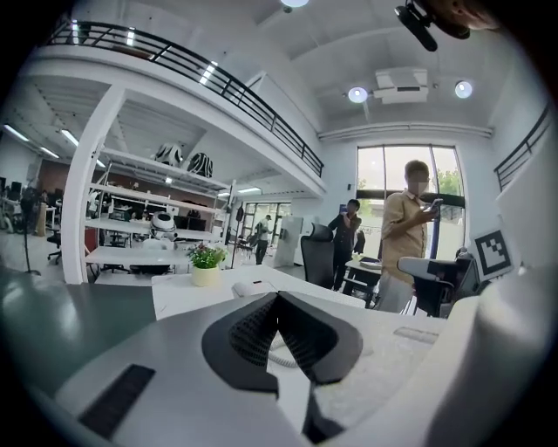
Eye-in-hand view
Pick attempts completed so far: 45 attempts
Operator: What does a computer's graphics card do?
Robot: It processes and produces the images that are shown on the screen.
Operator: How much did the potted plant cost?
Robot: The photo can't tell me that.
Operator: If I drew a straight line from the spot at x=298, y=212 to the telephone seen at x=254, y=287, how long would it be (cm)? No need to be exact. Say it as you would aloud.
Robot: Four hundred thirty-eight centimetres
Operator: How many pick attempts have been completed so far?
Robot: 45 attempts
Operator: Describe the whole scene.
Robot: A black gripper reaches over a pale work surface in a bright, high-ceilinged room with an upper level behind a dark railing. A potted plant with flowers sits on the table, and shelves stand in the background. On the right, people are standing near a tall window, and one in a tan shirt is looking at a phone.
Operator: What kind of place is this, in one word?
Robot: Workshop
